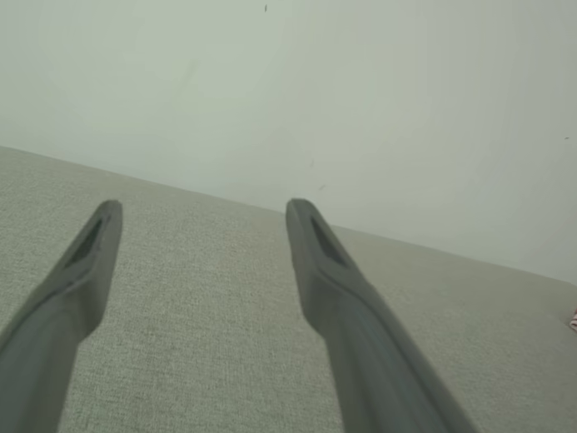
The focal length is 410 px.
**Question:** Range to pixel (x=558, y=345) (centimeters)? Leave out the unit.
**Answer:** 47.5

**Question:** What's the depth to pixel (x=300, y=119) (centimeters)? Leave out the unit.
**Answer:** 66.9

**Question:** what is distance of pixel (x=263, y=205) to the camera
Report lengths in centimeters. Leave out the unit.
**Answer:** 72.1

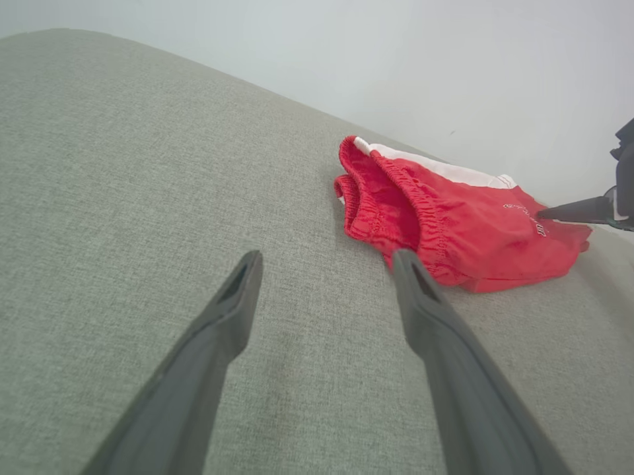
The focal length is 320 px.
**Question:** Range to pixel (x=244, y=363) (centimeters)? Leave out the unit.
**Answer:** 16.1

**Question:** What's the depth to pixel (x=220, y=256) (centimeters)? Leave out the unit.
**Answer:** 19.6

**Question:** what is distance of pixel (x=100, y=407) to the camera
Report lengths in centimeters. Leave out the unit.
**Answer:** 13.3

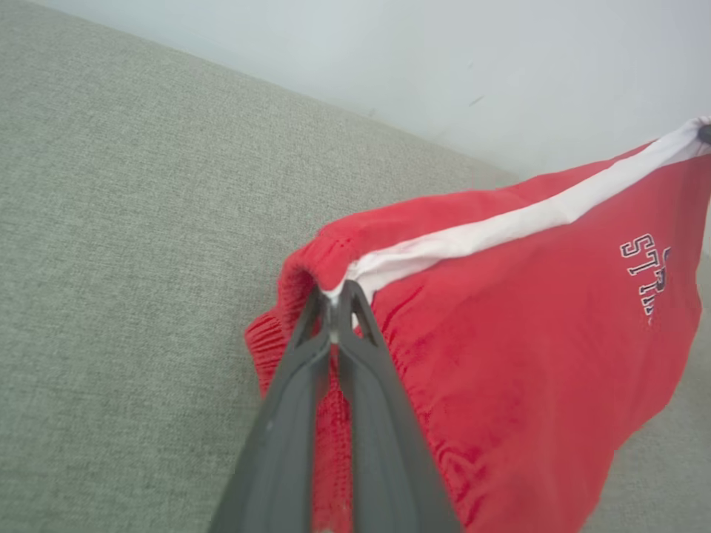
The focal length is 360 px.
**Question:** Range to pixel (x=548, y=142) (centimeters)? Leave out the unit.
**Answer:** 54.7

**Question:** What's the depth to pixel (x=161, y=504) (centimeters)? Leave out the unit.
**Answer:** 11.4

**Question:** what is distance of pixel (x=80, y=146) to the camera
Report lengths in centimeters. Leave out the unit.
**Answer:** 17.8

